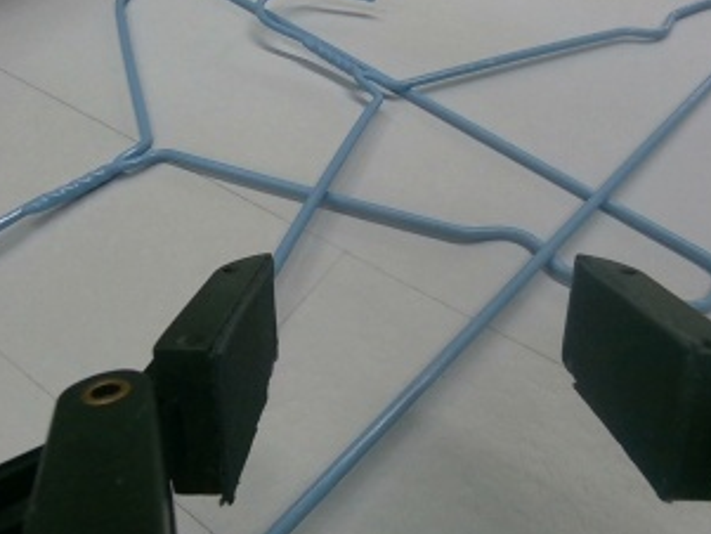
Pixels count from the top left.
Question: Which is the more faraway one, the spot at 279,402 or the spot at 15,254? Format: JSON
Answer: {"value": "spot at 15,254"}

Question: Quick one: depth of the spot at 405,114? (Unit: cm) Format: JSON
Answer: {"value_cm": 22.8}

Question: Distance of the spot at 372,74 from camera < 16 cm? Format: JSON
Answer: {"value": false}

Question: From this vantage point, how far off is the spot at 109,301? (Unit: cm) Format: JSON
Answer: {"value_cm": 17.5}

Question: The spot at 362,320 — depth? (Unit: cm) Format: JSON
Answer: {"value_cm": 16.6}

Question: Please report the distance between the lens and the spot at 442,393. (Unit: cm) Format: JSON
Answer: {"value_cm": 15.0}

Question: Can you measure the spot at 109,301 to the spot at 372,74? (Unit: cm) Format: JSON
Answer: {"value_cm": 15.3}

